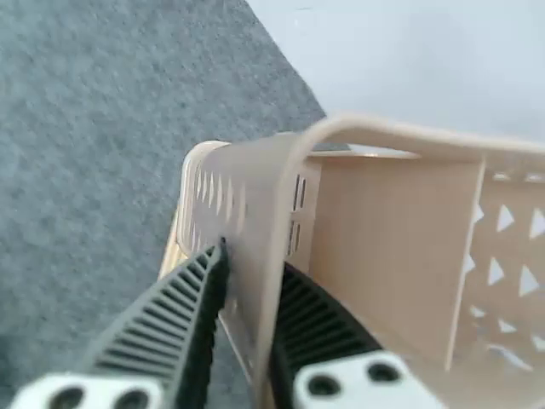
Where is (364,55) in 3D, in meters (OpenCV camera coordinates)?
(0.088, -0.142, 0.367)

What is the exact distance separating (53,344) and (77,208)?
96mm

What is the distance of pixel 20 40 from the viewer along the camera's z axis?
28.9 cm

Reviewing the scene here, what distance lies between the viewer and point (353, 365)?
7.7 cm

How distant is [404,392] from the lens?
7.1cm

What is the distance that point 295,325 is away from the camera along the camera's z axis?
94 mm

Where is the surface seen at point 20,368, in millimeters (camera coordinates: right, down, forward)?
(-165, 108, 252)

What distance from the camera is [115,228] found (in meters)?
0.298

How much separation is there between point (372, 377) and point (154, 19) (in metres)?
0.361

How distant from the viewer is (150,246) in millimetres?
309

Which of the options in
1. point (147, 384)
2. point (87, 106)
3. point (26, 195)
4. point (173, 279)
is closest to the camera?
point (147, 384)

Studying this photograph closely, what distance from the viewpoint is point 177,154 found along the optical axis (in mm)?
335

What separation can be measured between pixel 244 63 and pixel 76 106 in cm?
16.8

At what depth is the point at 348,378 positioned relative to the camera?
0.243 feet

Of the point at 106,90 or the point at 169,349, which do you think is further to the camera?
the point at 106,90

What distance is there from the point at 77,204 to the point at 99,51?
0.130 metres

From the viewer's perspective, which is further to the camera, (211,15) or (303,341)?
(211,15)

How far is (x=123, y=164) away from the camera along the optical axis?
1.018 feet

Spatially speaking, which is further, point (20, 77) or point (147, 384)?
point (20, 77)

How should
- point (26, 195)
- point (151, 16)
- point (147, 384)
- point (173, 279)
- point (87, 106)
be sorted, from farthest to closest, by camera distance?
point (151, 16)
point (87, 106)
point (26, 195)
point (173, 279)
point (147, 384)

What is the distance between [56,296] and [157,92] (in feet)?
0.599

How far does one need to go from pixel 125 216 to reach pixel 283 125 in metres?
0.184

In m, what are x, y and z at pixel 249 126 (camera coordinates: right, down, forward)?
(-0.021, -0.077, 0.379)
